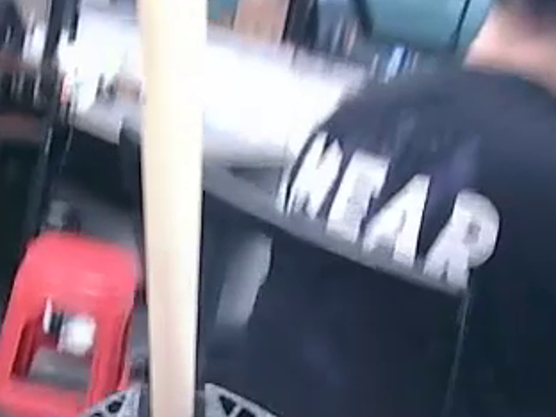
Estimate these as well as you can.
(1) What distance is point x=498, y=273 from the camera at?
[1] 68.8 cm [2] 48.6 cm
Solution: 1
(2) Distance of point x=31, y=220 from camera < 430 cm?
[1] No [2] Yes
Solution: 2
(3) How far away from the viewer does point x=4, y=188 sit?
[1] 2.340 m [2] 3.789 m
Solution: 1
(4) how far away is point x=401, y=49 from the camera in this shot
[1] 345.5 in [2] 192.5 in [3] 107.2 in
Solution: 3
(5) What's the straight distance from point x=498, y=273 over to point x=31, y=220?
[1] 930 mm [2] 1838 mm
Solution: 2
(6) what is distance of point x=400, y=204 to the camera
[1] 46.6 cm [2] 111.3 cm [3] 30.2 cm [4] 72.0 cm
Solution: 4
